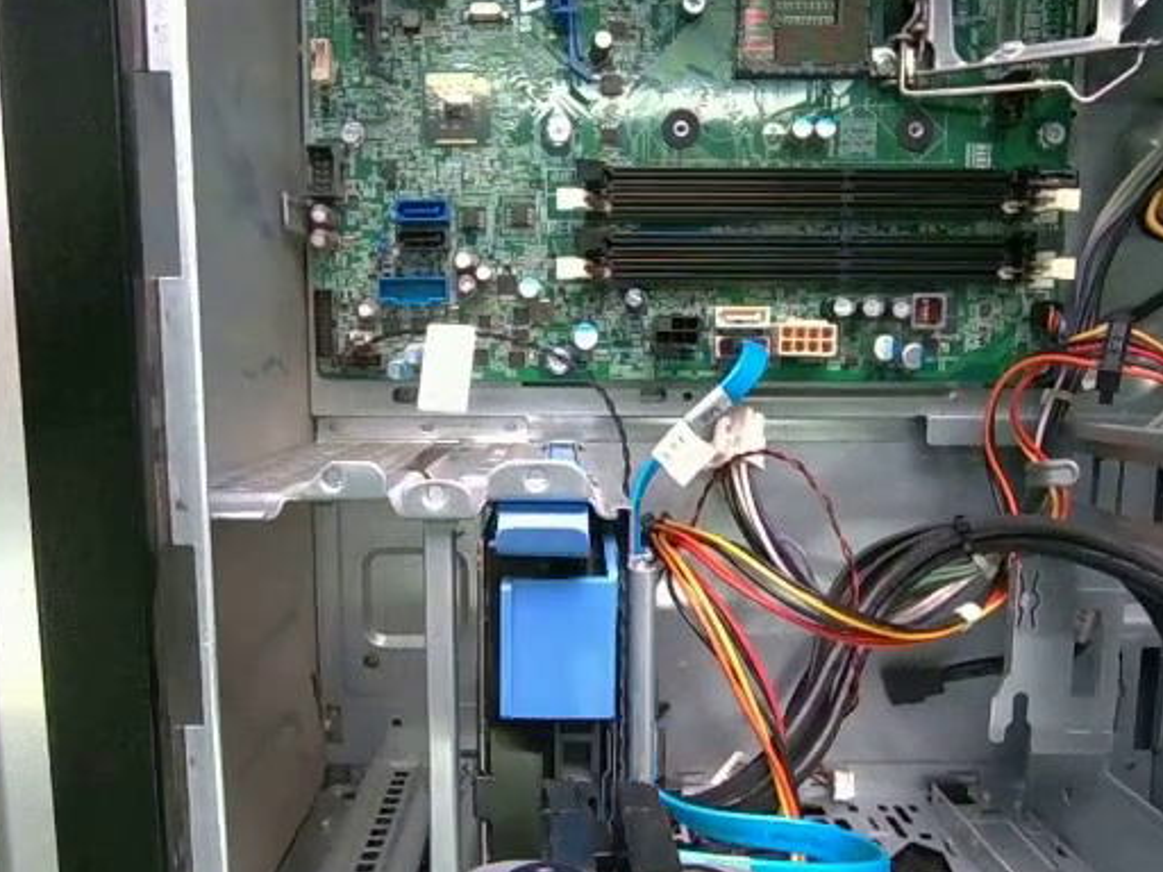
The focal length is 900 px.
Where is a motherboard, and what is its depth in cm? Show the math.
Pixel: (628, 144)
Endpoints: (307, 151), (1066, 151)
Size in the image = 1066 − 307 = 759 px
Real size ≈ 24.5 cm
Distance from the camera = focal length × real size / size in the image = 900 × 24.5 / 759 = 29.1 cm
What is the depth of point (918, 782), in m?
0.331
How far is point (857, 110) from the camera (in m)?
0.288
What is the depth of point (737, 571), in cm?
24.9
